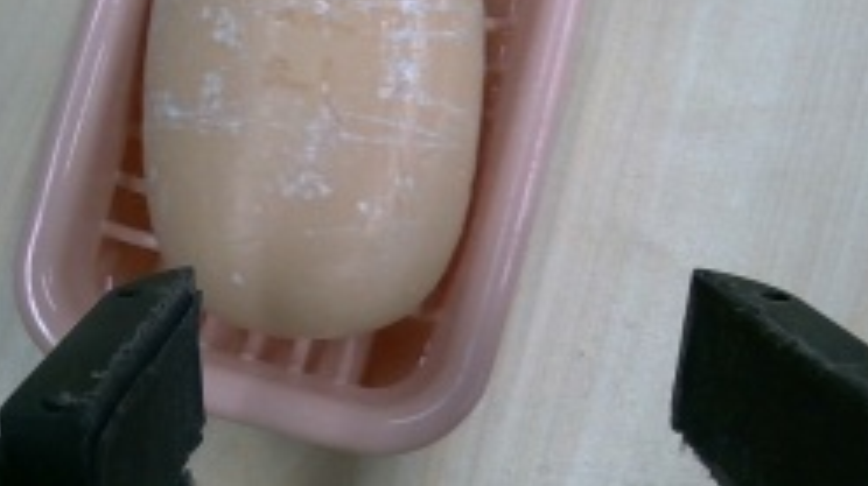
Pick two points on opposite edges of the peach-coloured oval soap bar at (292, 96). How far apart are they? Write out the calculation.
True span ≈ 5.5 cm
Edge pixels: (145, 96), (481, 96)
Span in the image = 481 - 145 = 336 px
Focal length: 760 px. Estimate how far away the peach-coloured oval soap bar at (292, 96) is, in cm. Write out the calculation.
Distance = focal length × true span / span in the image = 760 × 5.5 / 336 = 12.4 cm
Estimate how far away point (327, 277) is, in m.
0.12
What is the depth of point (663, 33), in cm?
16.8
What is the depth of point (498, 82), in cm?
13.9
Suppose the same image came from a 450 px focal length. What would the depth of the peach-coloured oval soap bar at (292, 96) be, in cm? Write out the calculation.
Distance = focal length × true span / span in the image = 450 × 5.5 / 336 = 7.4 cm
